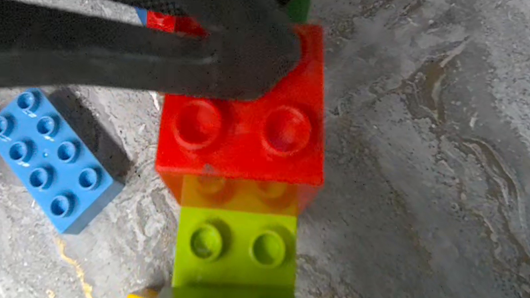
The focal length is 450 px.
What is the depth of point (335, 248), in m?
0.207
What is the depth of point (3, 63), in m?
0.070
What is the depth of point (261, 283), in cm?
10.4
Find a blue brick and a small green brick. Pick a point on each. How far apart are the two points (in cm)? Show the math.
Blue brick: at (69, 184), depth ≈ 20.5 cm
Small green brick: at (238, 248), depth ≈ 10.6 cm
Gap in the image plane ≈ 7.4 cm
Depth gap = 20.5 - 10.6 = 9.9 cm
Distance = √(gap in the image plane² + depth gap²) = √(7.4² + 9.9²) = 12.4 cm
